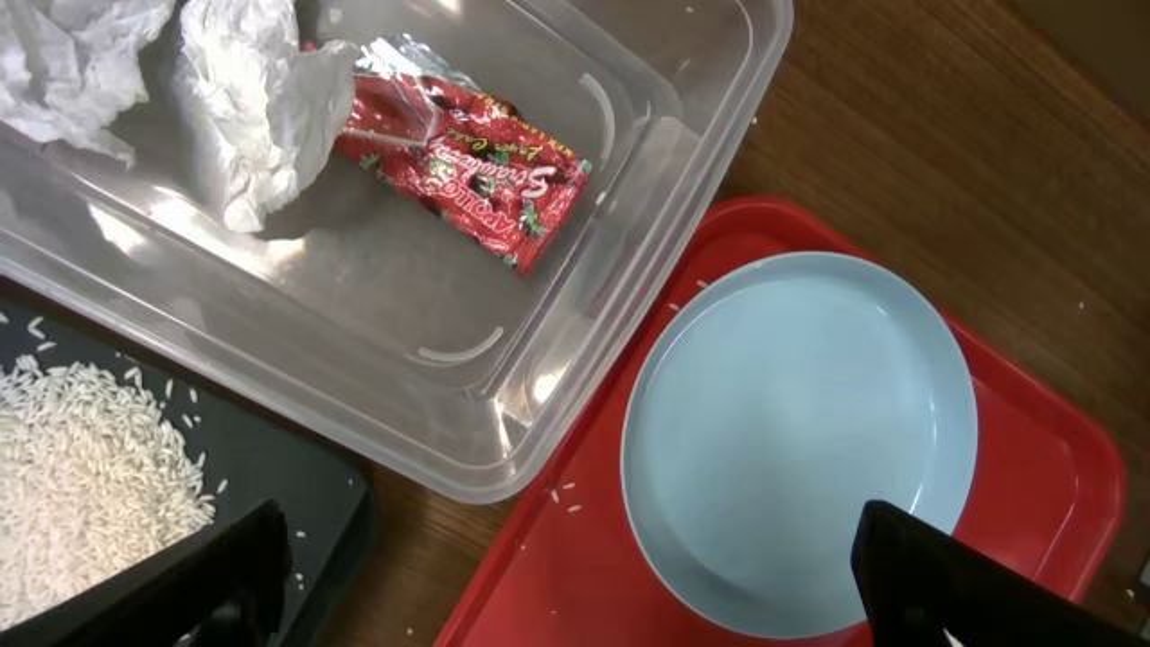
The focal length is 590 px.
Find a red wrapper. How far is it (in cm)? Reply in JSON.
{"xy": [493, 177], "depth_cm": 23.6}
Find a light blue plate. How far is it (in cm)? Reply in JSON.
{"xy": [800, 412], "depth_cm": 29.4}
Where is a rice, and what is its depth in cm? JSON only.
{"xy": [101, 482], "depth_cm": 23.9}
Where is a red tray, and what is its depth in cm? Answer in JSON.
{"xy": [565, 590], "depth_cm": 27.7}
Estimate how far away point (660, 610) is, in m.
0.287
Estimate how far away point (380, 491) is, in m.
0.263
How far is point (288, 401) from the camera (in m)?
0.159
